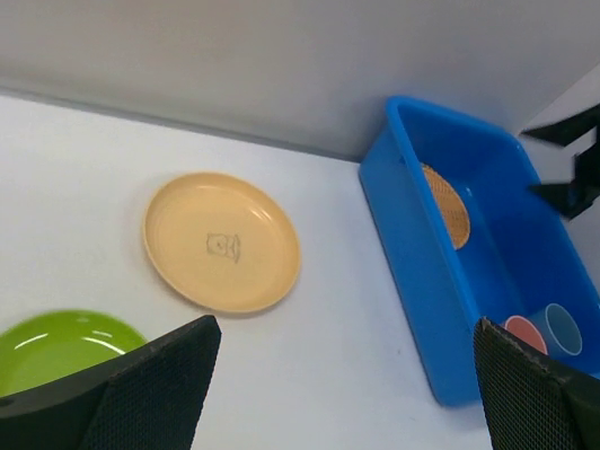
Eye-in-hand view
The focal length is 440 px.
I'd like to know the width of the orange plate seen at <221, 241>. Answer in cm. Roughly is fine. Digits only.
20

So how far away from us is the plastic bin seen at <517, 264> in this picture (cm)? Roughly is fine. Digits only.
89

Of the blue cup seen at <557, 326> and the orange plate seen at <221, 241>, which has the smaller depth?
orange plate

